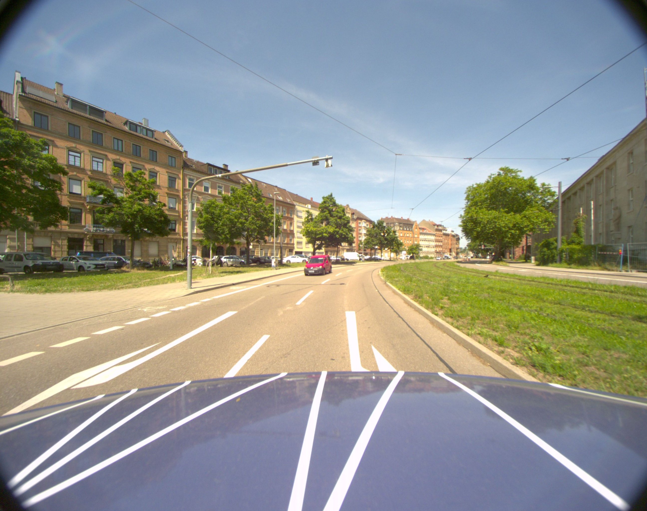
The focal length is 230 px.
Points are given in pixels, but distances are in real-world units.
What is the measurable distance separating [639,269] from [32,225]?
4060cm

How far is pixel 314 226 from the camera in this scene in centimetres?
4010

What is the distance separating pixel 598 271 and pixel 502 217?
70.7 feet

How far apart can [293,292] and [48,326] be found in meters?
7.49

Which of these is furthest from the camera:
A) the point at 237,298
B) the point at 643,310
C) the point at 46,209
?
the point at 46,209

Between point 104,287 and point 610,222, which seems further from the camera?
point 610,222

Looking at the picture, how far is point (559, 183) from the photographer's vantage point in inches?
933

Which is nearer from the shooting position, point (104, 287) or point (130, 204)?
point (104, 287)

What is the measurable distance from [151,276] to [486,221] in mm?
45253

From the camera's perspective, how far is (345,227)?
135 ft

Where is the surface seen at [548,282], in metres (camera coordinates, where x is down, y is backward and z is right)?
(1.26, -11.88, 11.69)

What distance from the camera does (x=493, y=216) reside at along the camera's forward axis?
36640 millimetres

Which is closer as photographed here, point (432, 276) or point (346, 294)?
point (346, 294)

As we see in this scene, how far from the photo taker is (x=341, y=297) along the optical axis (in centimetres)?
912

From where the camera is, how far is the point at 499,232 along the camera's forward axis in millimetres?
38008

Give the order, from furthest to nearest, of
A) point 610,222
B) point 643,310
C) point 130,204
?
1. point 610,222
2. point 130,204
3. point 643,310

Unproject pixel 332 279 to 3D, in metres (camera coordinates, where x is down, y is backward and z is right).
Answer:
(1.51, -16.41, 0.59)

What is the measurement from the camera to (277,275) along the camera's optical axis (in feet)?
66.9

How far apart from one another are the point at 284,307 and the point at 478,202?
4528 cm

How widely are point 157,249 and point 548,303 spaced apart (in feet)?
139

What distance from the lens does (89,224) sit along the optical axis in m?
28.3

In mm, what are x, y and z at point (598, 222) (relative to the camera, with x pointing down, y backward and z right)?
(-4367, -28145, 33977)

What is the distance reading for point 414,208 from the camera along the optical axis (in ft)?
64.0
